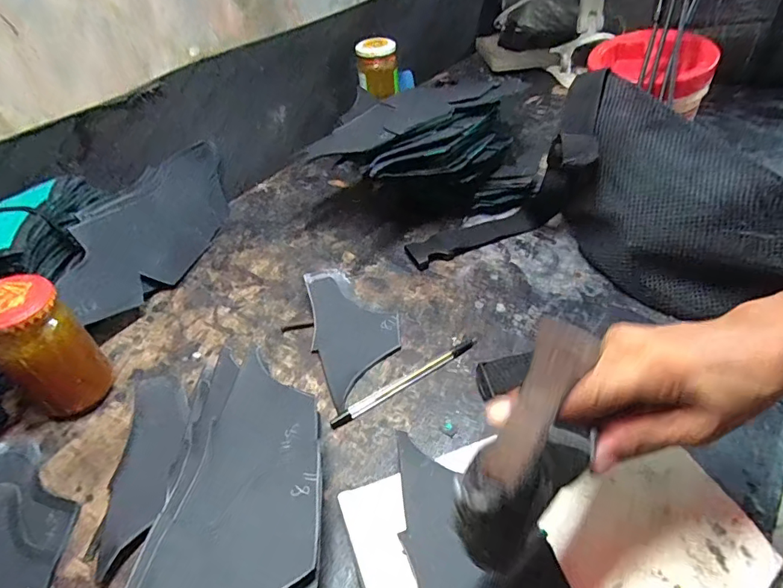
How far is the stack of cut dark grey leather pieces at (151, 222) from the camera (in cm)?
52.7
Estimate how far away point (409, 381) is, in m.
0.39
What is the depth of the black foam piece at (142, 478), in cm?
36.2
